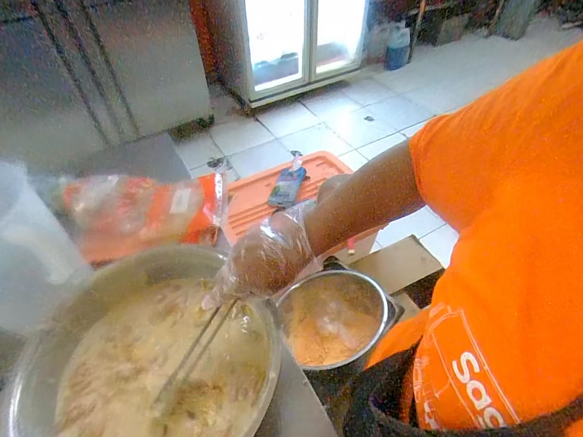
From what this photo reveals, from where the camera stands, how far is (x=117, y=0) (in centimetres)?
130.8

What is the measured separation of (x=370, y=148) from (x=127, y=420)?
6.185 ft

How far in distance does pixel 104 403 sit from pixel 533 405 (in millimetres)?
512

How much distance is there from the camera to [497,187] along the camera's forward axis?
0.370 meters

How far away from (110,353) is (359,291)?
32.01 inches

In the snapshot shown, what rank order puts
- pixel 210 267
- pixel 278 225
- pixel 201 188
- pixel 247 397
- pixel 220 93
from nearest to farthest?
pixel 247 397 → pixel 210 267 → pixel 201 188 → pixel 278 225 → pixel 220 93

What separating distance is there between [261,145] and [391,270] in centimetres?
133.6

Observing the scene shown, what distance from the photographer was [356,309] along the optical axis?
110.2 cm

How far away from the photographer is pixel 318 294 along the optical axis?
116.3cm

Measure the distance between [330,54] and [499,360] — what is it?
8.488 ft

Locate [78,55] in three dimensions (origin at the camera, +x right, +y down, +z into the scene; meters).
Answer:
(-0.942, -0.721, 1.452)

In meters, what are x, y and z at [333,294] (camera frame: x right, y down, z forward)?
(0.148, 0.268, 1.153)

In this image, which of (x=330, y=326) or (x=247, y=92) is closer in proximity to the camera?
(x=330, y=326)

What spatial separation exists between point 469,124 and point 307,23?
2.431 m

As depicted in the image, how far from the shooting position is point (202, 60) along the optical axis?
1.737 metres

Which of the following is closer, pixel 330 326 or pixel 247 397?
pixel 247 397

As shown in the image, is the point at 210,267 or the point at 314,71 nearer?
the point at 210,267

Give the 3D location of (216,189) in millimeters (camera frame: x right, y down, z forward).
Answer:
(-175, -68, 766)

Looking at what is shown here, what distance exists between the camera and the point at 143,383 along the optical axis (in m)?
0.481

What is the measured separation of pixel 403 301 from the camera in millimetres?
1263

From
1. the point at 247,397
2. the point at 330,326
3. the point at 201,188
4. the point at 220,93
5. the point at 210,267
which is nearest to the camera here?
the point at 247,397

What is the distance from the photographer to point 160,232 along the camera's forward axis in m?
0.695

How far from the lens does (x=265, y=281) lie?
0.418 m
